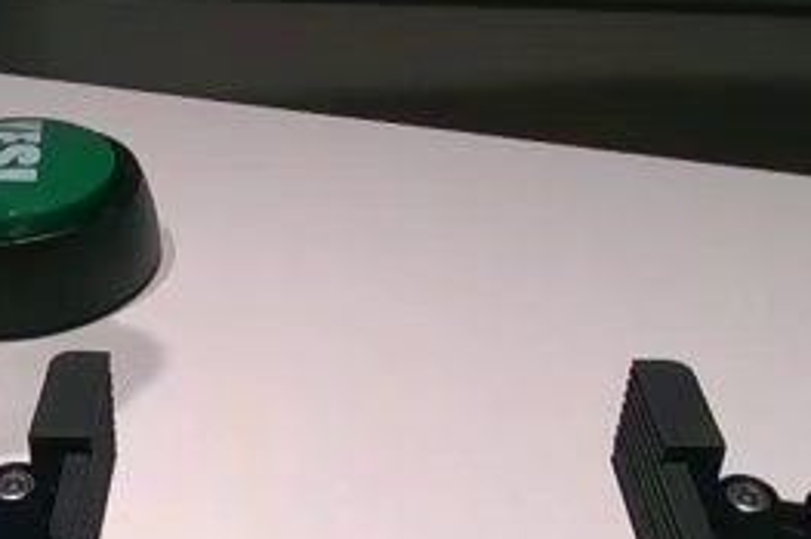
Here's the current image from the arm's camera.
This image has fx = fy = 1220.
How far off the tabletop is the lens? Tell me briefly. It's 199 millimeters up.
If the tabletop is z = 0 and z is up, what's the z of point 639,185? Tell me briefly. Its height is 0 millimeters.
